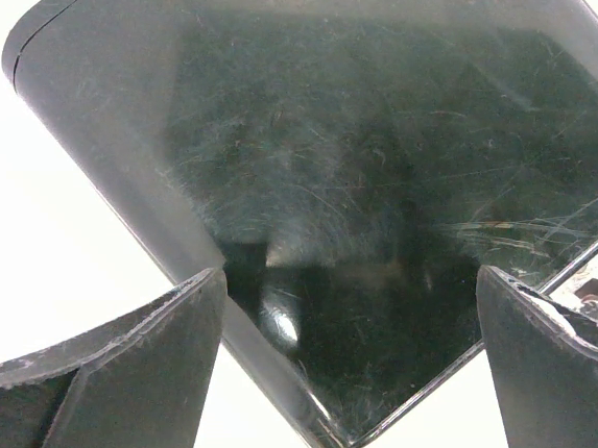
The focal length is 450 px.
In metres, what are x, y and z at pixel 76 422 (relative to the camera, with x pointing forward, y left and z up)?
(0.074, 0.034, -0.031)

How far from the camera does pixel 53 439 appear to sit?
68 millimetres

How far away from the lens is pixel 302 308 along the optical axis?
152 mm

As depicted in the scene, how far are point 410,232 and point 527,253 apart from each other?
0.04m

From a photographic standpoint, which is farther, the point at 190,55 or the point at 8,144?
the point at 8,144

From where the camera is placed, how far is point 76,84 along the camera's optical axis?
155 millimetres

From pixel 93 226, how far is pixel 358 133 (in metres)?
0.28

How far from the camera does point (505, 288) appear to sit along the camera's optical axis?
11.5cm

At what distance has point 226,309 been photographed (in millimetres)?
158

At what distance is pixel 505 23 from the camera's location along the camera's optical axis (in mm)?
144

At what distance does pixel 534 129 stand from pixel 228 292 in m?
0.12

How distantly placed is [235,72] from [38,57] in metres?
0.06

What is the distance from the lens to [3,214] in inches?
14.48

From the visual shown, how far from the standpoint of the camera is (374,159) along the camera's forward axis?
5.80 inches

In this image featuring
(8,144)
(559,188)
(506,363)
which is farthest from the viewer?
(8,144)

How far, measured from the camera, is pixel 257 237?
15.3 cm

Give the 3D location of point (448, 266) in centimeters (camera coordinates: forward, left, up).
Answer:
(14.7, -5.0, -1.4)

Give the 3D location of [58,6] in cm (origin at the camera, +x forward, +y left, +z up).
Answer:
(15.2, 7.5, 6.9)

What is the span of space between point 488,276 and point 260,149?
0.271 ft

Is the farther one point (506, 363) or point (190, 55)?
point (190, 55)

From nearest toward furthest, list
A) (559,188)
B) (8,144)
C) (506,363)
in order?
(506,363)
(559,188)
(8,144)

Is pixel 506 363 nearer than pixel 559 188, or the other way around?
pixel 506 363

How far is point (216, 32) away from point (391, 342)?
117 mm
